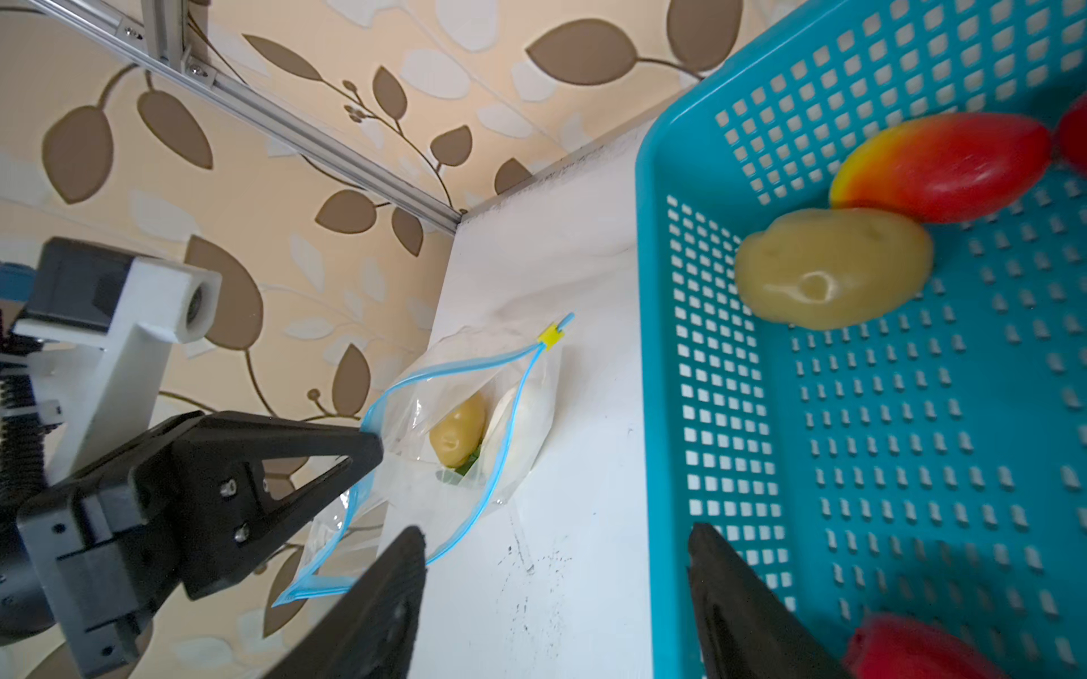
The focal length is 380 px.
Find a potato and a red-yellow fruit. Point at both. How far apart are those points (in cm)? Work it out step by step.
Potato: at (835, 276), depth: about 20.1 cm
Red-yellow fruit: at (940, 167), depth: about 18.6 cm
Gap in the image plane: about 6.3 cm
Depth gap = 20.1 - 18.6 = 1.5 cm
Distance = sqrt(gap in the image plane^2 + depth gap^2) = sqrt(6.3^2 + 1.5^2) = 6.5 cm
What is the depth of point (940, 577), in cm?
17.9
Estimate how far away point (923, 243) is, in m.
0.192
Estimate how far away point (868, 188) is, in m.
0.211
